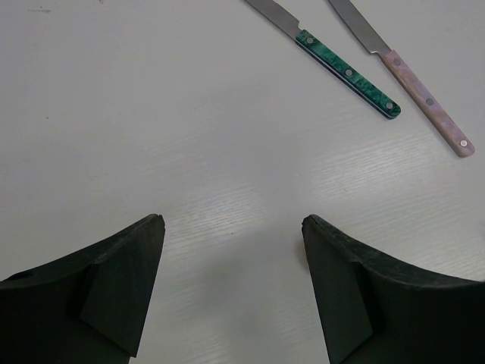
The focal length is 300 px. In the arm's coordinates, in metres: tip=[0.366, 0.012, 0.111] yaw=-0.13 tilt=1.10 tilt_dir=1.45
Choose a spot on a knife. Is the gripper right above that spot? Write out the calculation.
Knife: pixel (374, 95)
Spot straight below the gripper: (240, 231)
Offset right in the image ≈ 0.120 m
Offset up in the image ≈ 0.118 m
Image right, in the arm's axes = (cos(yaw), sin(yaw)) = (cos(-0.13), sin(-0.13)) = (0.992, -0.130)
Image up, in the arm's axes = (-sin(yaw), cos(yaw)) = (0.130, 0.992)
Move = offset right × image right + offset up × image up = 0.120 × (0.992, -0.130) + 0.118 × (0.130, 0.992) = (0.134, 0.101) m
Target = tip + move = (0.366, 0.012) + (0.134, 0.101) = (0.500, 0.113) m
Length of the move = √(0.134² + 0.101²) = 0.168 m
Lined up (within 0.02 m)? 0.168 ≥ 0.02, so no
